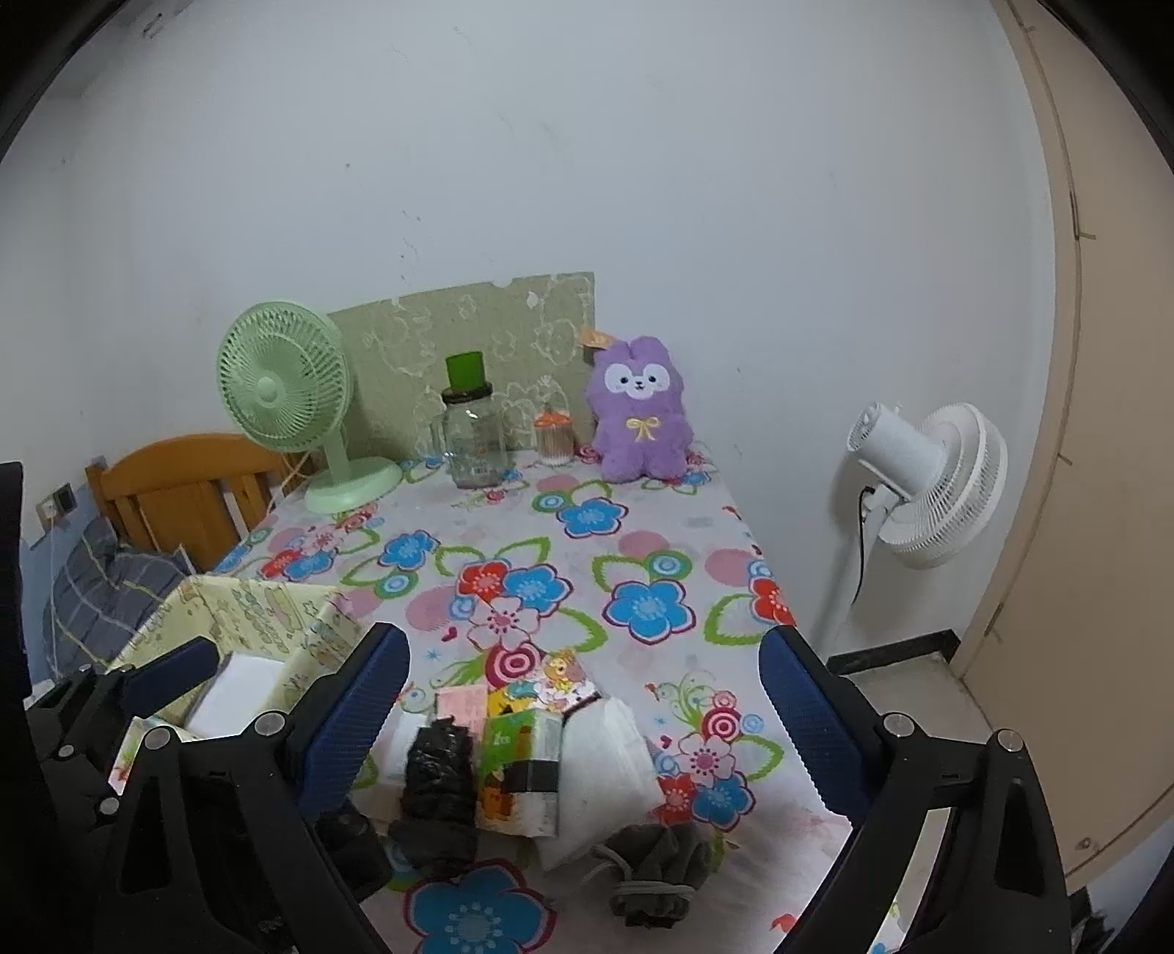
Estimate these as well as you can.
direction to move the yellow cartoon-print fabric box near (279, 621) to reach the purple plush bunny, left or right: right
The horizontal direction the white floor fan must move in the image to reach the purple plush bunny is left.
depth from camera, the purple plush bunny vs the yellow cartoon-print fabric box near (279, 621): farther
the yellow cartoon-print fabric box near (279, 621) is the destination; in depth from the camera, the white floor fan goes closer
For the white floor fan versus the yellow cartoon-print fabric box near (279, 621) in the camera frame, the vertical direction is up.
